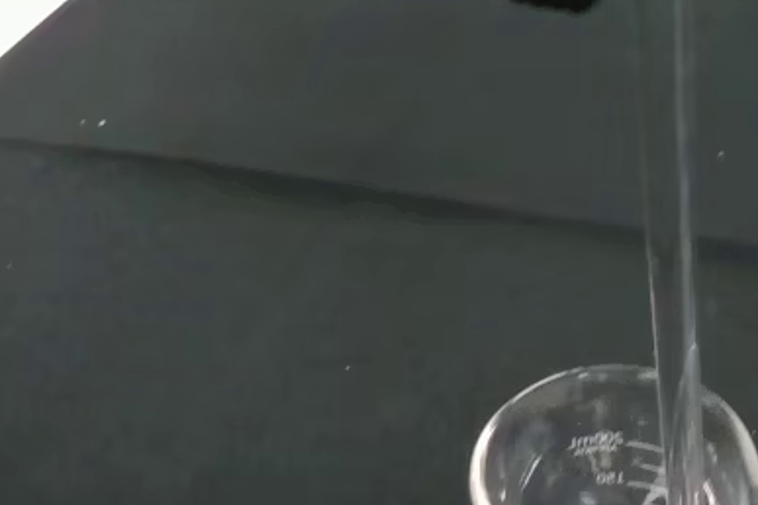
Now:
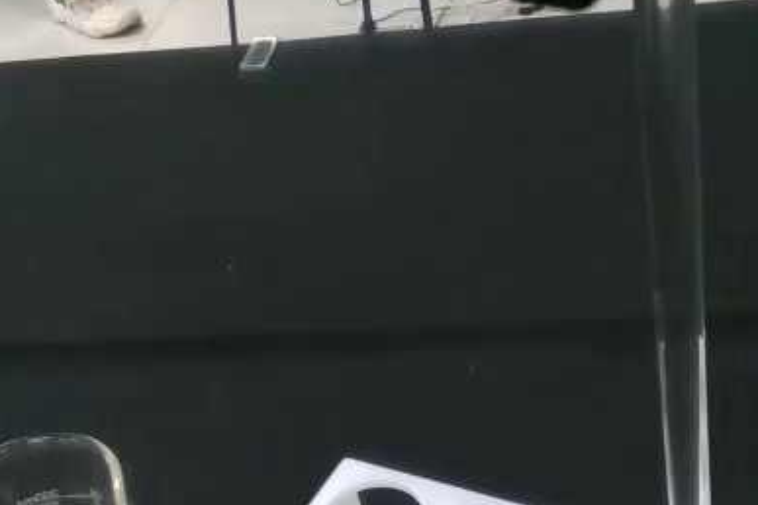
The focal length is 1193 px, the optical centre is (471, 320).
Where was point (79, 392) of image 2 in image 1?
[550, 276]
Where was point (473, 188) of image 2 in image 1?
out of view
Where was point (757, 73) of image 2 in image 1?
out of view
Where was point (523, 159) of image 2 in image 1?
out of view
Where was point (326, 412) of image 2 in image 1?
out of view
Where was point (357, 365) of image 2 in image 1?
out of view
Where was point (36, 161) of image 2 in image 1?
out of view
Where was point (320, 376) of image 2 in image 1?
out of view
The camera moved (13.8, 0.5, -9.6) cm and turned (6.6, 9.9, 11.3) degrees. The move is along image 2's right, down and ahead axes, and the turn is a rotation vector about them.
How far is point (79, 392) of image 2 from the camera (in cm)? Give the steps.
Same point in image 1: (550, 276)
Lens distortion: small
Corrected for the turn = (550, 276) rotated by (-6.6, -9.9, -11.3) degrees = (348, 419)
Shift in x = 348 − 79 = 269 px
Pixels from centre = 348 − 471 = -123 px
Depth = (focal length × move right − pixels from centre × move ahead) / shift = (1193 × 13.8 − (-123) × (-9.6)) / 269 = (16463.4 − 1180.8) / 269 = 15282.6 / 269 = 56.8 cm
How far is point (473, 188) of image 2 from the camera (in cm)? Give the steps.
Same point in image 1: out of view, so can't triangulate
Estimated depth ≈ 67.0 cm
